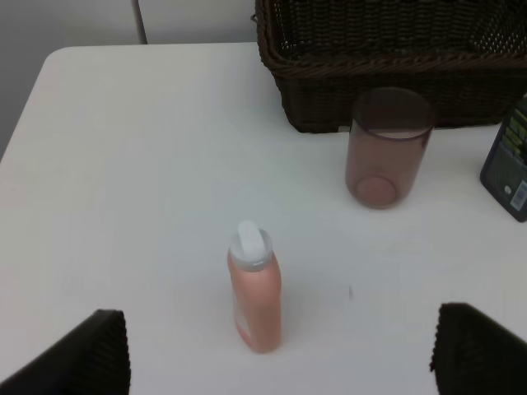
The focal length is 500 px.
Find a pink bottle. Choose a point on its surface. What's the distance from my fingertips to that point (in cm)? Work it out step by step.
Where the fingertips would meet: pixel (281, 321), depth: about 12.4 cm
Pink bottle: pixel (251, 259), depth: about 31.1 cm
Forward = object depth - fingertip depth = 31.1 - 12.4 = 18.7 cm
Right of the fingertips: about -1.4 cm
Down from the fingertips: about 0.7 cm
Total distance = sqrt(forward^2 + right^2 + down^2) = sqrt(18.7^2 + (-1.4)^2 + 0.7^2) = 18.8 cm
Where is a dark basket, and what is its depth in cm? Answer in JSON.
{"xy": [423, 61], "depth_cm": 45.6}
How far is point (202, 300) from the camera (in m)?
0.41
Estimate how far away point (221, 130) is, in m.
0.55
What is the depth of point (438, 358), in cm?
12.1
